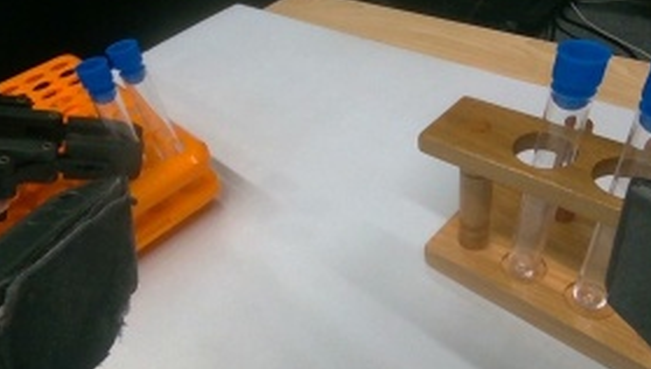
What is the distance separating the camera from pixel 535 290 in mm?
227

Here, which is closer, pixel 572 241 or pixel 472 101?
pixel 472 101

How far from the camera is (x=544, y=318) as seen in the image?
22.3 centimetres

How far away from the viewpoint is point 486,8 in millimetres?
1499

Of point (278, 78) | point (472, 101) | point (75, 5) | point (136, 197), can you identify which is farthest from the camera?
point (75, 5)

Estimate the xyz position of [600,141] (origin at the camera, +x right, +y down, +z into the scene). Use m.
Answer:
(0.101, -0.016, 0.187)

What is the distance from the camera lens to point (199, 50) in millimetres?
519

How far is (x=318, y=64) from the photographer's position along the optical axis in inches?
17.76

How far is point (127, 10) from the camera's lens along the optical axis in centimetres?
111.7

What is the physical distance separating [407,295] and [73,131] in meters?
0.196

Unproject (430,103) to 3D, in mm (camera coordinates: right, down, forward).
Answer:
(77, -60, 374)

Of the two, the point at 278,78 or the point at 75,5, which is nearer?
the point at 278,78

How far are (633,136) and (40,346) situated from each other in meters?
0.171

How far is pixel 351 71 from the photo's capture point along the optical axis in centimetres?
43.1

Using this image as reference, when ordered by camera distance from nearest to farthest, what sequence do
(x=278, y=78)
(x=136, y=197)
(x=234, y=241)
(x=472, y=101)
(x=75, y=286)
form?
(x=75, y=286) < (x=472, y=101) < (x=136, y=197) < (x=234, y=241) < (x=278, y=78)

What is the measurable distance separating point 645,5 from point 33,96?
1896mm

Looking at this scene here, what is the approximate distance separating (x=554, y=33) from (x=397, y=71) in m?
1.463

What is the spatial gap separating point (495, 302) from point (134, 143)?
0.664ft

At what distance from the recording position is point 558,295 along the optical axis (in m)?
0.223

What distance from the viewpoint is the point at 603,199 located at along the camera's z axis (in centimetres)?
16.8

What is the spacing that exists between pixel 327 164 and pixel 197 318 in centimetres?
13.2

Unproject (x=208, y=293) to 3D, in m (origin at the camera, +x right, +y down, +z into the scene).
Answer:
(-0.064, 0.059, 0.278)

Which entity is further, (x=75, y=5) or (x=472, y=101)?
(x=75, y=5)
